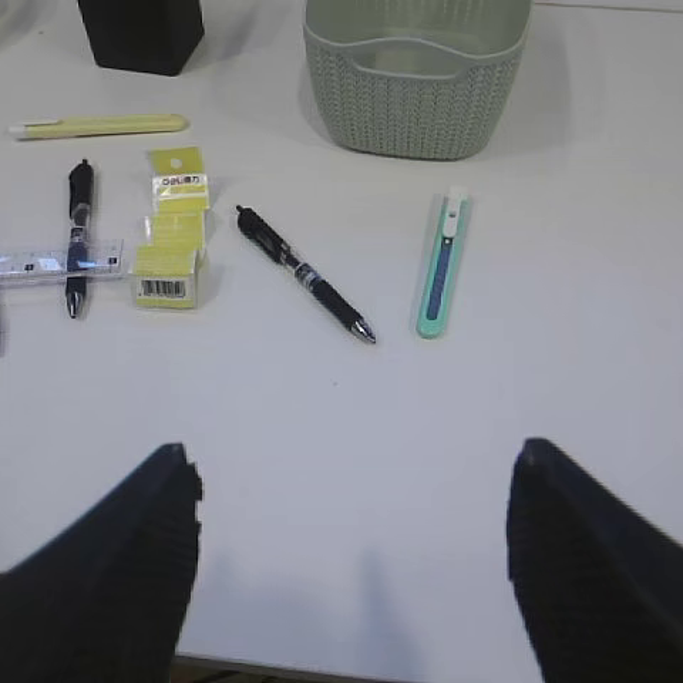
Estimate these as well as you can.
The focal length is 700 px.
What do the fingertips have to move, sideways, up/down and forward/back, to reach the basket at (417,73)?
Answer:
right 5.2 cm / up 2.8 cm / forward 37.4 cm
What's the along-axis gap between the gripper tips and the knife at (438,262)?
Answer:
31.6 cm
Which way is the knife at (438,262) from the fingertips, left or right, and how far?
Answer:
right 6.3 cm
